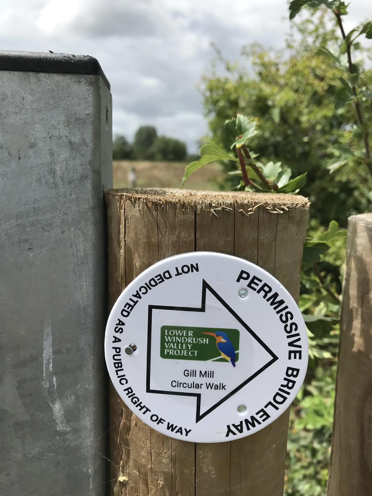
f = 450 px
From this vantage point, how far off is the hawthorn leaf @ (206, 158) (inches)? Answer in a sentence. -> The distance from the camera to the hawthorn leaf @ (206, 158) is 11.4 inches.
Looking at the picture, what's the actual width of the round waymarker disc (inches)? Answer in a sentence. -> The real-world width of the round waymarker disc is close to 4.0 inches.
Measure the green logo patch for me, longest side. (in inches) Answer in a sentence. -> A ruler laid along the green logo patch would read about 1.5 inches.
